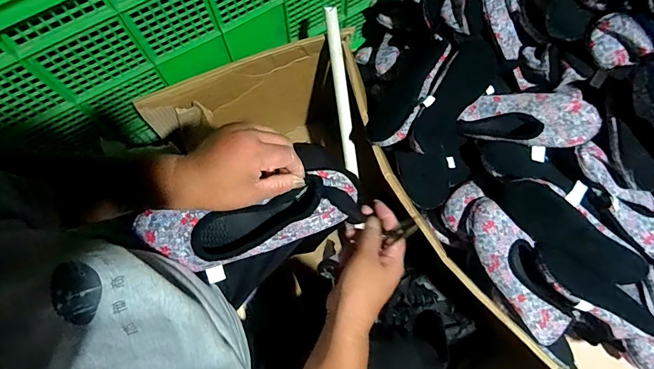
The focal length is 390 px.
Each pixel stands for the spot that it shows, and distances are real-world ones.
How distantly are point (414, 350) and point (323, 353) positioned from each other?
11.5 cm

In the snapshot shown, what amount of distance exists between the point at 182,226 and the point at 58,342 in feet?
0.68

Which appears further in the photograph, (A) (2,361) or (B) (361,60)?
(B) (361,60)

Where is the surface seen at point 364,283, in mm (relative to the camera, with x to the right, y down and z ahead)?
(39, 102, 400)

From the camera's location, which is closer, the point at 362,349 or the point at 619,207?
the point at 362,349

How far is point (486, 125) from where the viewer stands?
728 mm

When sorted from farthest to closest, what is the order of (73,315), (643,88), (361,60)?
(361,60)
(643,88)
(73,315)

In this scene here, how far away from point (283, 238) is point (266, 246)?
0.89 inches

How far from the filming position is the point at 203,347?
362 mm

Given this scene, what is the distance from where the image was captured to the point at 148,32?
26.44 inches

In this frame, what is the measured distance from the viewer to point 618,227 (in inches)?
26.20

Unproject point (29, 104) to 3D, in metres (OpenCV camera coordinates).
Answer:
(-0.502, -0.135, 0.657)

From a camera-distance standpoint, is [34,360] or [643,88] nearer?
[34,360]

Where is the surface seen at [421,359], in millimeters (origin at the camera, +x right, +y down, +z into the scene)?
(106, 196, 439)

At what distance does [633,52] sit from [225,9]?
703mm

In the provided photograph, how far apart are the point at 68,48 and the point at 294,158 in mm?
474

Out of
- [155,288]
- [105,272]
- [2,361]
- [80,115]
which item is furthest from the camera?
[80,115]

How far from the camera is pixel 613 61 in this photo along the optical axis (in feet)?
2.15

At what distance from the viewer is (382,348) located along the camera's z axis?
44.7cm

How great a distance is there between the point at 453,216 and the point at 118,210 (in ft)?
1.79

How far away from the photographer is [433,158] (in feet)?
2.42

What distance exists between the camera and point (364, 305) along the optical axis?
0.40 metres

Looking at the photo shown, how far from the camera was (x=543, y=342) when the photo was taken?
65.4 centimetres
